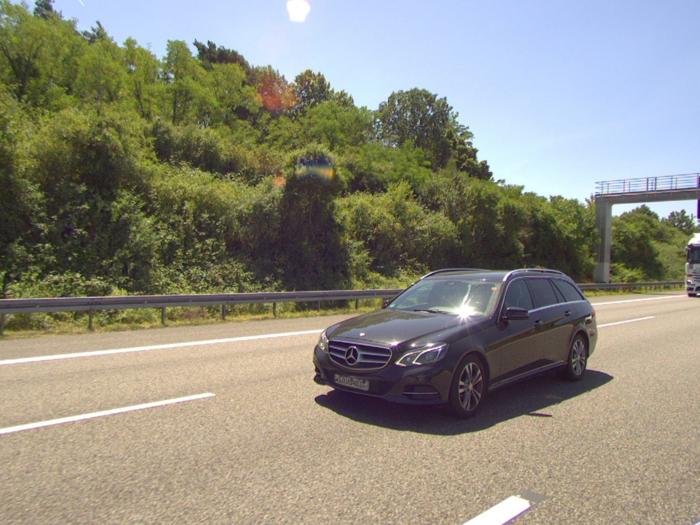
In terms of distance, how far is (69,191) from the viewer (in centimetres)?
1658

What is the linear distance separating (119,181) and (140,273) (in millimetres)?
4180

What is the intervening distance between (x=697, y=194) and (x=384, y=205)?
2659 centimetres

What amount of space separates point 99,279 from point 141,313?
1692 mm

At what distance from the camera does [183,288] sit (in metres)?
16.9

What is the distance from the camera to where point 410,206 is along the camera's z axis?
33131mm

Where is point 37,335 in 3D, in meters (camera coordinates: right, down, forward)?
(-6.81, 1.54, 10.70)

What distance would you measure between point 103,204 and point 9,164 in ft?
9.83

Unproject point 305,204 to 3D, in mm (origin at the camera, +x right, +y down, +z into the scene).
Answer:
(-2016, -2491, 23528)

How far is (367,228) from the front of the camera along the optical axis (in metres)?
27.6

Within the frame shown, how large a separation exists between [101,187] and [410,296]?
15.2 meters

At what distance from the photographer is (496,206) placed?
34768 mm

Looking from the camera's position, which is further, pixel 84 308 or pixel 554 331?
pixel 84 308

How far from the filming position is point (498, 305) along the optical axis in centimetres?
747

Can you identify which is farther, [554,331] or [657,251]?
[657,251]

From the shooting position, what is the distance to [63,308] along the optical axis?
454 inches

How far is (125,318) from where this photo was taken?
14.6m

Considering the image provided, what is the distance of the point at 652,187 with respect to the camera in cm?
4244

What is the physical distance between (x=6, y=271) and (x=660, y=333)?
17107mm

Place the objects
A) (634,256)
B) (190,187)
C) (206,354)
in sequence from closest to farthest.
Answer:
1. (206,354)
2. (190,187)
3. (634,256)

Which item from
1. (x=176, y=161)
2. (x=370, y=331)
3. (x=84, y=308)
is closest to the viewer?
(x=370, y=331)

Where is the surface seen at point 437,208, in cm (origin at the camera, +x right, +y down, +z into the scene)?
(526, -320, 3363)

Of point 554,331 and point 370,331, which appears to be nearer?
point 370,331
